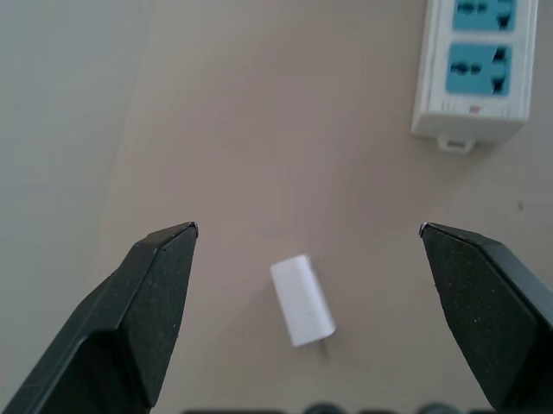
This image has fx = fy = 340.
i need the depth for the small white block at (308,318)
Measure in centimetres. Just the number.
19.4
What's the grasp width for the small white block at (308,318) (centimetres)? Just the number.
2.5
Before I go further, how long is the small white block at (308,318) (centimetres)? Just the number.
4.8
